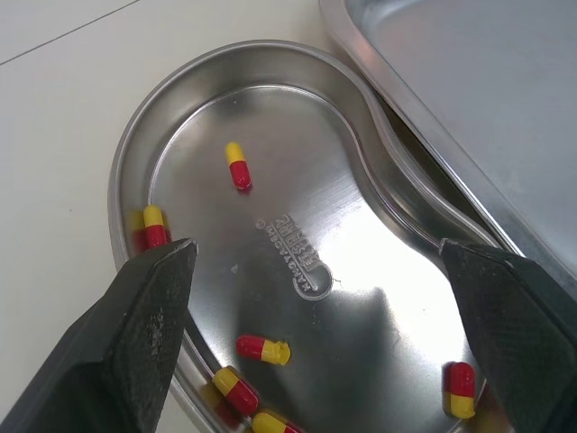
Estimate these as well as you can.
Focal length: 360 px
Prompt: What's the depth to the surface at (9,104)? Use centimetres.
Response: 17.7 centimetres

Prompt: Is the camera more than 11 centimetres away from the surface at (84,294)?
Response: yes

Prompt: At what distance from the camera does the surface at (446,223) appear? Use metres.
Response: 0.127 metres

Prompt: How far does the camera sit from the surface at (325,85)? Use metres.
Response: 0.156 metres

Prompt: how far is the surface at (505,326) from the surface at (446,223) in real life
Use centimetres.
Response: 5.9 centimetres

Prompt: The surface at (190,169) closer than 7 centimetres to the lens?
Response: no

